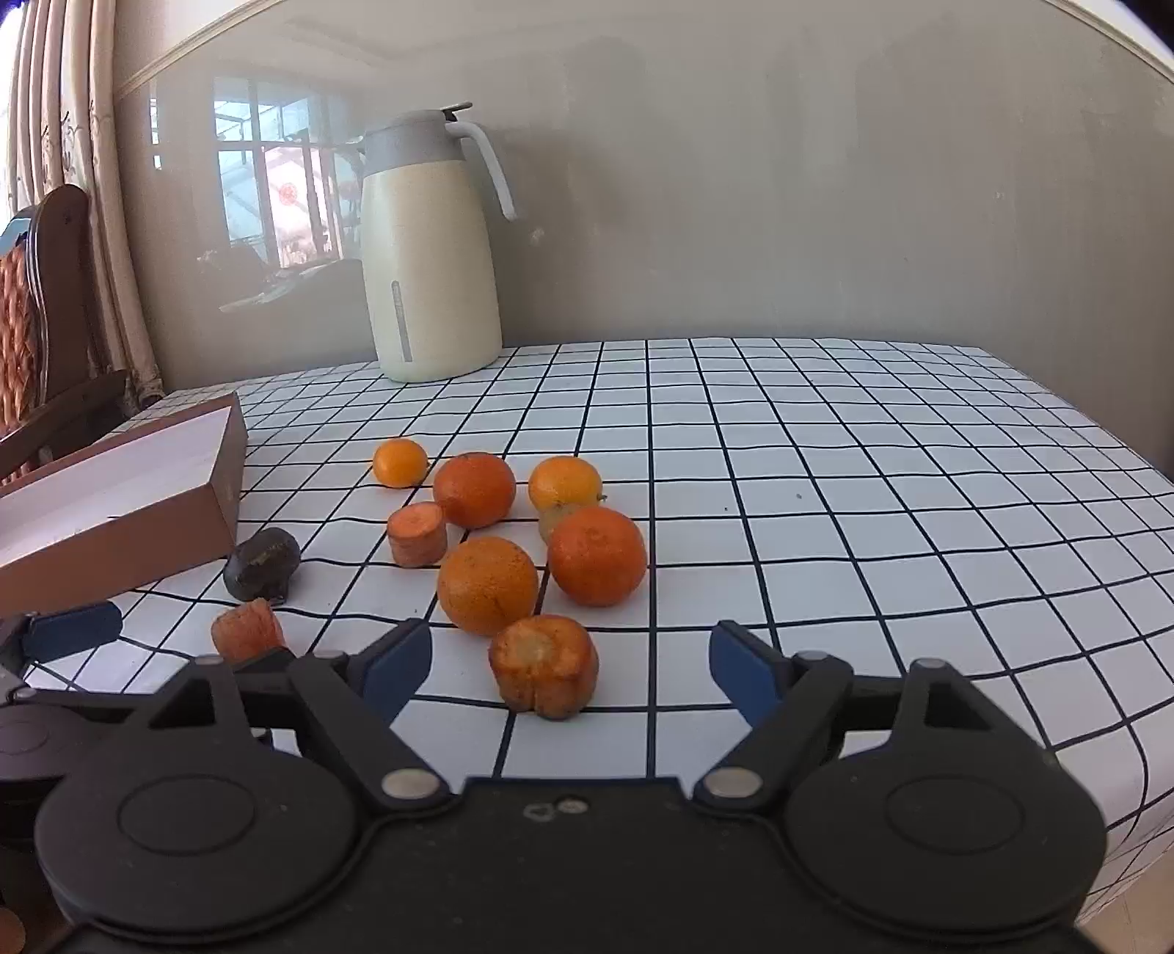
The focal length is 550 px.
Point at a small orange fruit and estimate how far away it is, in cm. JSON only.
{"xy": [486, 584], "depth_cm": 19.6}
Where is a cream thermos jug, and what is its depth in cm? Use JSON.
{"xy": [425, 240], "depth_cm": 45.2}
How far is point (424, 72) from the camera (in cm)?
47.2
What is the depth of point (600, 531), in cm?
20.9
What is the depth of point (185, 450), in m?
0.407
